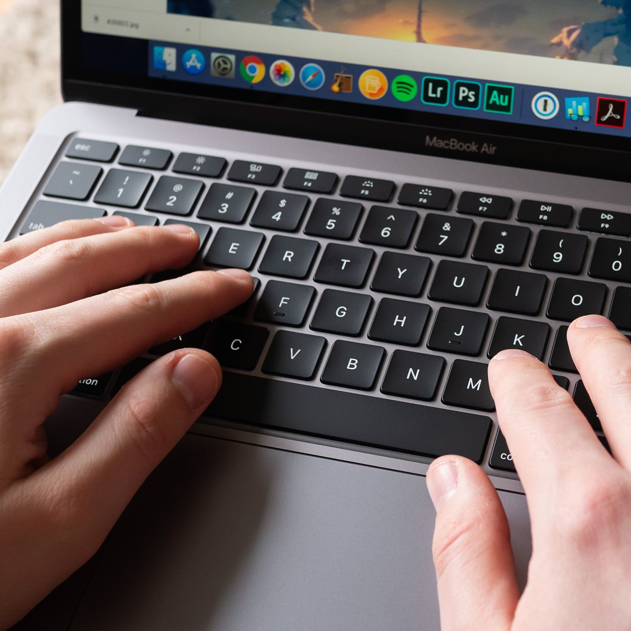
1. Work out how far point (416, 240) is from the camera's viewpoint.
Depth: 348 millimeters.
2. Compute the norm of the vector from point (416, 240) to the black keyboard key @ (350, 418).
Approximately 76 millimeters.
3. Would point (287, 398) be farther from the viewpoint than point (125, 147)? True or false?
False.
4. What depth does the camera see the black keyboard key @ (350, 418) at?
About 307 millimeters from the camera.
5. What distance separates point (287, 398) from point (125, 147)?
Looks like 137 millimeters.
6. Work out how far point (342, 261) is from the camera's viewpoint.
I'd estimate 342 millimeters.
